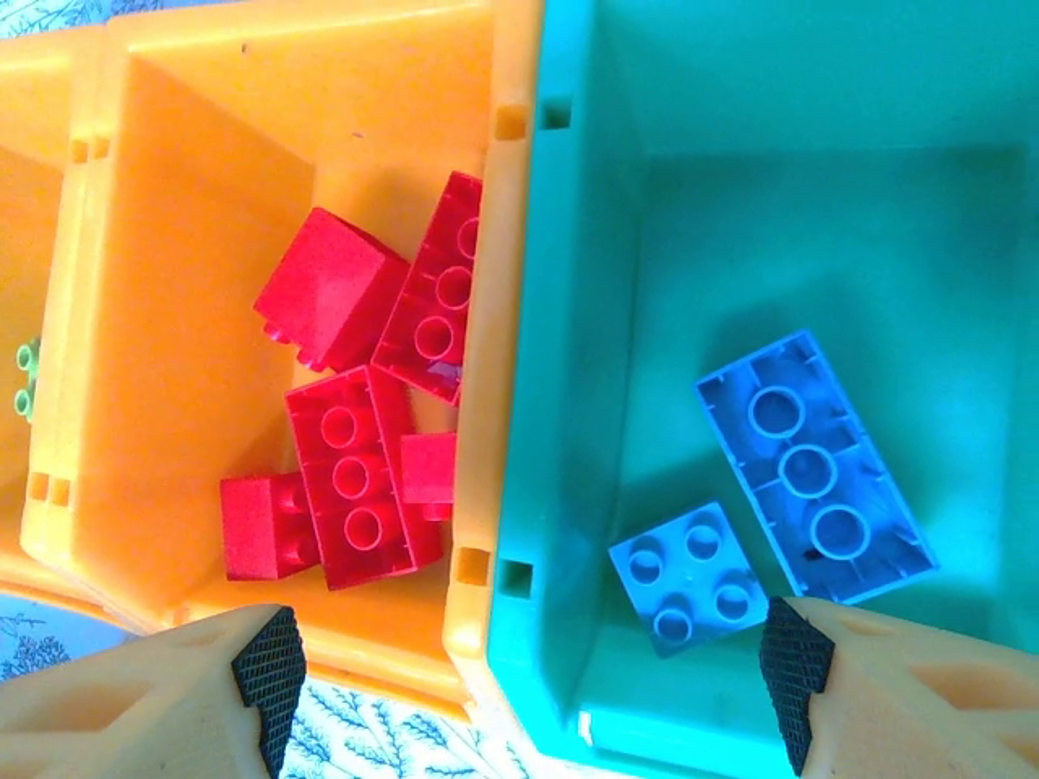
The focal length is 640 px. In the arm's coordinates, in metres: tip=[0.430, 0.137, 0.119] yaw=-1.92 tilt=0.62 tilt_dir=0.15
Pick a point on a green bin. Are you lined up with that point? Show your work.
Green bin: at (585, 193)
Going straight down, the gripper lands at: (626, 550)
Gap right in the picture ≈ 0.004 m
Gap up in the picture ≈ 0.076 m
Picture right, in the arm's axes = (cos(yaw), sin(yaw)) = (cos(-1.92), sin(-1.92)) = (-0.342, -0.940)
Picture up, in the arm's axes = (-sin(yaw), cos(yaw)) = (0.940, -0.342)
Move = gap right × picture right + gap up × picture up = 0.004 × (-0.342, -0.940) + 0.076 × (0.940, -0.342) = (0.070, -0.030) m
Goal = tip + move = (0.430, 0.137) + (0.070, -0.030) = (0.500, 0.107) m
Length of the move = √(0.070² + (-0.030)²) = 0.076 m
Lined up (within 0.02 m)? 0.076 ≥ 0.02, so no
